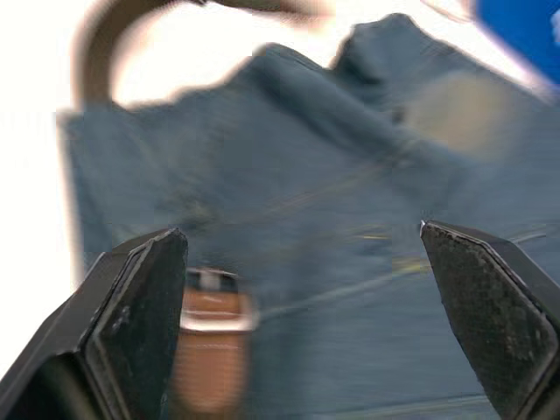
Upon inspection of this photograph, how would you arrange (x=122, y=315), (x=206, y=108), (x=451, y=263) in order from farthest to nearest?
(x=206, y=108) > (x=451, y=263) > (x=122, y=315)

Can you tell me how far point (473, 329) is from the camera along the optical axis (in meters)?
0.08

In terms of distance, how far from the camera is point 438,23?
1.377 ft

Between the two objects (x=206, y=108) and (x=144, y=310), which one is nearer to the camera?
(x=144, y=310)

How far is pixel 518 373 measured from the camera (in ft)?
0.21

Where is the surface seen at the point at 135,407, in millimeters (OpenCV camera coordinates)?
(-27, 38, 65)

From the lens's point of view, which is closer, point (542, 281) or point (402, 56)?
point (542, 281)

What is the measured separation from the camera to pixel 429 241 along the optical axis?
0.10 metres

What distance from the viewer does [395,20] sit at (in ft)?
1.33

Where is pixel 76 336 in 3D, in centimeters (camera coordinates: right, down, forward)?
(-3.3, 2.1, 5.6)

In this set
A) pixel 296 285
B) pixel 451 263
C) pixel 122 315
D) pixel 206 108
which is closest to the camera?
pixel 122 315

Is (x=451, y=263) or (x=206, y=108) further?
(x=206, y=108)

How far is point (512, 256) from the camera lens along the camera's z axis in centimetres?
7.1

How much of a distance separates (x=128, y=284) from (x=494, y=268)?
7.4 centimetres

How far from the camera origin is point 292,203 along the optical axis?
10.29 inches

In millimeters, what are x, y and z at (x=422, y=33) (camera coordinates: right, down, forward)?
(173, -205, 399)

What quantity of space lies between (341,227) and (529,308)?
0.631 feet

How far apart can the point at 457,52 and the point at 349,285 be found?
325 mm

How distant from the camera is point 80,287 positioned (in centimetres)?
6.5

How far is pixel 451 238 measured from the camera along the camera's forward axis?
0.285 feet

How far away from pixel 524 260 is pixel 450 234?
0.02 metres

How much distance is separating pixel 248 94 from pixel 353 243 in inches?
6.63

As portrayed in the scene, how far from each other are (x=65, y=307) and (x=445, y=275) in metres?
0.09
